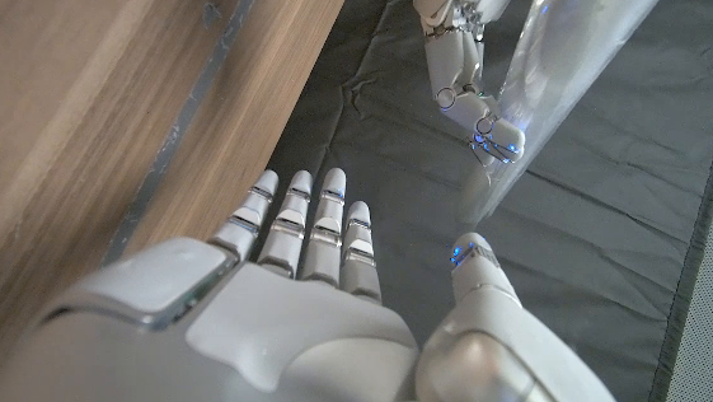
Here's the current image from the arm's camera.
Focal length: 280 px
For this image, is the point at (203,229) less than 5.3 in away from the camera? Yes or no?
No.
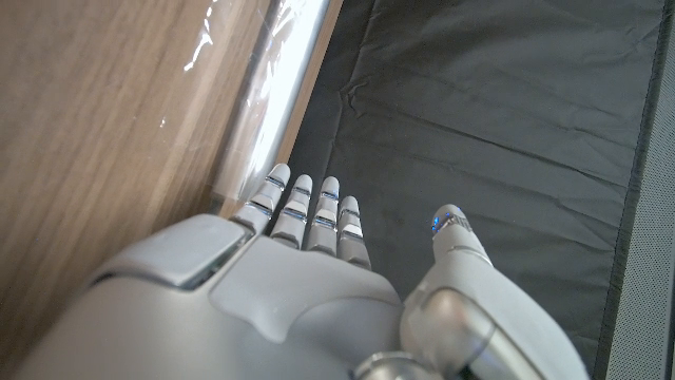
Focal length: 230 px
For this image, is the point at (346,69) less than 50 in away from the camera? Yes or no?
Yes.
